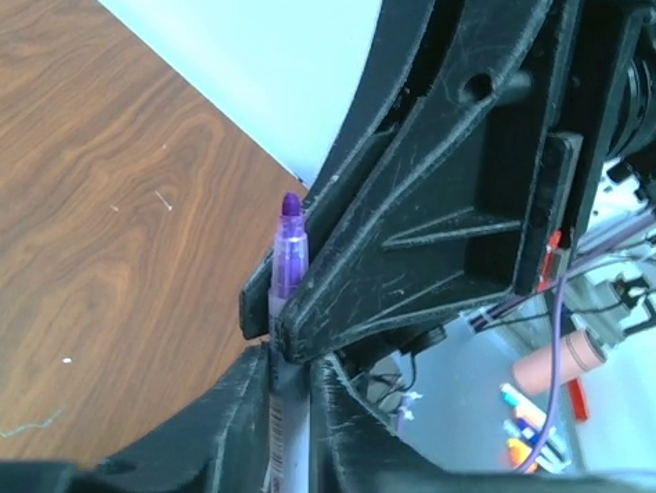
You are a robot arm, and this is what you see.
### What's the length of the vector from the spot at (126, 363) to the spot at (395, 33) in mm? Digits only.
346

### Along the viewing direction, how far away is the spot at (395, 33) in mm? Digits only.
155

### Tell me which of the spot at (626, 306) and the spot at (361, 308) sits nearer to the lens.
spot at (361, 308)

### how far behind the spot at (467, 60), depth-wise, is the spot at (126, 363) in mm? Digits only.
274

